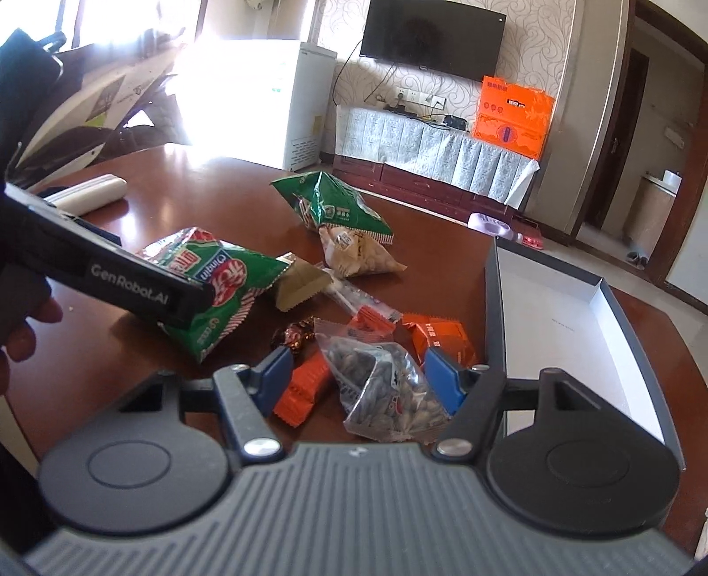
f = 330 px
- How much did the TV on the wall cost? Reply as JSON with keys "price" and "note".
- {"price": null, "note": "can't tell the price from a photo"}
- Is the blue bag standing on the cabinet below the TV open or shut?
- That bag is orange, not blue.
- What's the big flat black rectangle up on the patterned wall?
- It's a flat-screen TV.
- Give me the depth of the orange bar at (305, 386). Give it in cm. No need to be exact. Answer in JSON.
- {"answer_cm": 19}
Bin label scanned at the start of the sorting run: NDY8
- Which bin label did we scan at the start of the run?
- The bin label scanned at the start was NDY8.
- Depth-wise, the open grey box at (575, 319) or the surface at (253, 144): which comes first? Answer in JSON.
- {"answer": "open grey box at (575, 319)"}
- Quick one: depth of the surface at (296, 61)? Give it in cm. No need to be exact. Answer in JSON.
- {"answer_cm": 159}
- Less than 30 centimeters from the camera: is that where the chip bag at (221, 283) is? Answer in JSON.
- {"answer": true}
